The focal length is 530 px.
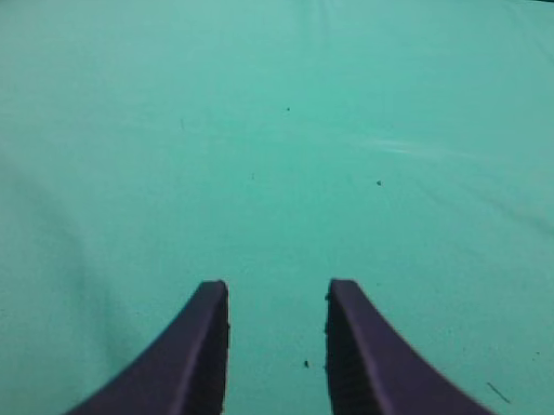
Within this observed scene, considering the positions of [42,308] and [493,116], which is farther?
[493,116]

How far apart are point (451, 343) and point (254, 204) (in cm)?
13.8

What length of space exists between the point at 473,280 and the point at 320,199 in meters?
0.10

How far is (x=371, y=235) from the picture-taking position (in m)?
0.32

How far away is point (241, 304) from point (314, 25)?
1.130 feet

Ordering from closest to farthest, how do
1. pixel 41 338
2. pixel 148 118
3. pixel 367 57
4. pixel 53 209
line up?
1. pixel 41 338
2. pixel 53 209
3. pixel 148 118
4. pixel 367 57

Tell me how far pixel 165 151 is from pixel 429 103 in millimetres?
221

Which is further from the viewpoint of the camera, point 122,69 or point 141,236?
point 122,69

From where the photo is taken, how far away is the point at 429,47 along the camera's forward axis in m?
0.52

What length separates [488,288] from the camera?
0.985ft

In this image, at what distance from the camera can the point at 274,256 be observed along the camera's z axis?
0.30 meters

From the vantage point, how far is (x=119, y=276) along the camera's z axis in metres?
0.29

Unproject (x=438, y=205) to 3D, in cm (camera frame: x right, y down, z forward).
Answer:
(10.5, -0.1, 34.7)

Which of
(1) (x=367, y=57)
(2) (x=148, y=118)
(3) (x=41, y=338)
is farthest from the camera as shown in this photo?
(1) (x=367, y=57)

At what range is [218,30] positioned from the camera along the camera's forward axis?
501 mm

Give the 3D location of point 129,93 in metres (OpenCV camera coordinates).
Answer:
(-0.115, -0.089, 0.413)

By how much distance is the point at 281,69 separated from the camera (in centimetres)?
45.9

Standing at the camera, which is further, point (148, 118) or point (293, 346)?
point (148, 118)

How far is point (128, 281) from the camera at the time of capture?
28.4 cm

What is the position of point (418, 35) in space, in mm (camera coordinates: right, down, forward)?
(142, -174, 534)

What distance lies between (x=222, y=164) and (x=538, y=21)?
42.7cm

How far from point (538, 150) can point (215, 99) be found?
248 millimetres

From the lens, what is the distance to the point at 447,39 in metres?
0.53
